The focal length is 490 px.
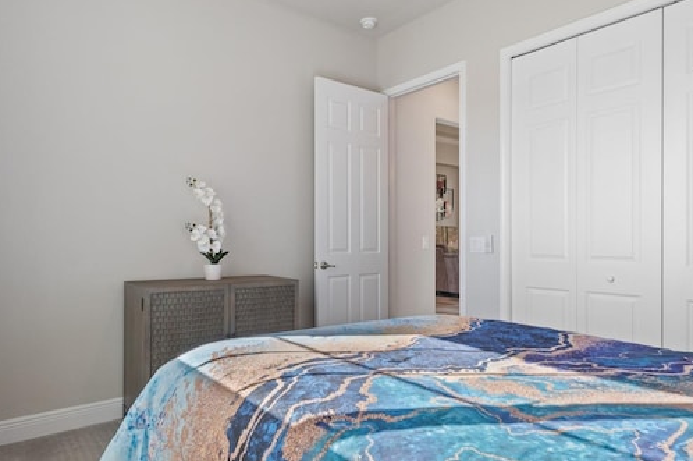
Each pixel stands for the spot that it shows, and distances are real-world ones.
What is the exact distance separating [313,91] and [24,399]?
8.99 ft

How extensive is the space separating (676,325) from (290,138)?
262 cm

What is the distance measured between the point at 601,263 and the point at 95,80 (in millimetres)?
3051

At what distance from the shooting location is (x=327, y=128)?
3683 millimetres

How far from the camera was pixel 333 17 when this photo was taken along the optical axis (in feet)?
12.5

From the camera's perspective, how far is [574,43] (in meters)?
2.95

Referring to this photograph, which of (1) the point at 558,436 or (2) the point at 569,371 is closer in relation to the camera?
(1) the point at 558,436

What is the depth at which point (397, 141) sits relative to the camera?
439 centimetres

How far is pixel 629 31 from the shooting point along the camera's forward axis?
2.73 meters

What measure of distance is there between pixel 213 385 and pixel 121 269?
2.04 m

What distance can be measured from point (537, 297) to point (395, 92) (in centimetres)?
197

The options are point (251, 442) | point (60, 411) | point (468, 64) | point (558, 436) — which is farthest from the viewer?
point (468, 64)

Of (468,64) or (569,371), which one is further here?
(468,64)

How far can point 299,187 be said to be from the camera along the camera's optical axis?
3.70m

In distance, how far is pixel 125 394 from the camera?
2.78m

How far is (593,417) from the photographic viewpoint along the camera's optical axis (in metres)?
0.81

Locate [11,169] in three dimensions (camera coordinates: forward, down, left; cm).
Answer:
(250, -32, 175)

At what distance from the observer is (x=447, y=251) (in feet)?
28.5

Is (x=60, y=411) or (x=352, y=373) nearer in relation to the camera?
(x=352, y=373)

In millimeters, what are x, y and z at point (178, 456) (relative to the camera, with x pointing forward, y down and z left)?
(1065, 503, 375)

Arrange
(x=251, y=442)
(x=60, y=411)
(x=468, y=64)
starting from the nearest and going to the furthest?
(x=251, y=442) < (x=60, y=411) < (x=468, y=64)

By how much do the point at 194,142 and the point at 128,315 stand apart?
1153 mm

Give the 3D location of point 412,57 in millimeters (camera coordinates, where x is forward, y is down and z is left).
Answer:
(3906, -1338, -509)
